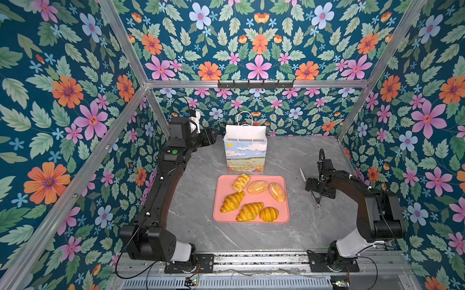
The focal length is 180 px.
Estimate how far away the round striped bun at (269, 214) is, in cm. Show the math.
Opposite edges: (261, 209), (277, 218)
Actual span ≈ 8.9 cm
Apparent span = sqrt((277 - 261)^2 + (218 - 209)^2) = 18 px
Distance from the camera = focal length * actual span / apparent span = 180 * 8.9 / 18 = 89.0 cm
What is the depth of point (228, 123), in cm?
118.5
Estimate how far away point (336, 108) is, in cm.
109.1
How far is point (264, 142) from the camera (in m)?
0.85
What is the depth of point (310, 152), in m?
1.15
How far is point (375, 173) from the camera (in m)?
0.95
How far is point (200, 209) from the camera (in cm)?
91.9
